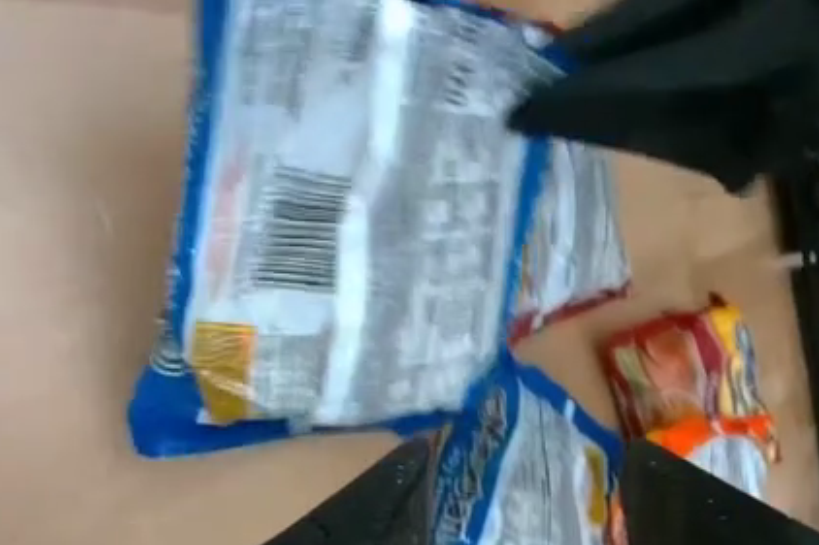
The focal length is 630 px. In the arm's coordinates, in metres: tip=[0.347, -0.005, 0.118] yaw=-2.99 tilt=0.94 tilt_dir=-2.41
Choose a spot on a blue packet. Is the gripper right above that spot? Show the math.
Blue packet: at (526, 454)
Where the gripper would land: (218, 445)
Gap right in the image: about 0.119 m
Gap up in the image: about -0.006 m
Image right, in the arm's axes = (cos(yaw), sin(yaw)) = (cos(-2.99), sin(-2.99)) = (-0.989, -0.151)
Image up, in the arm's axes = (-sin(yaw), cos(yaw)) = (0.151, -0.989)
Move = gap right * image right + gap up * image up = 0.119 * (-0.989, -0.151) + (-0.006) * (0.151, -0.989) = (-0.119, -0.012) m
Target = tip + move = (0.347, -0.005) + (-0.119, -0.012) = (0.228, -0.017) m
Distance to move = sqrt((-0.119)^2 + (-0.012)^2) = 0.120 m
Lined up (within 0.02 m)? 0.120 >= 0.02, so no
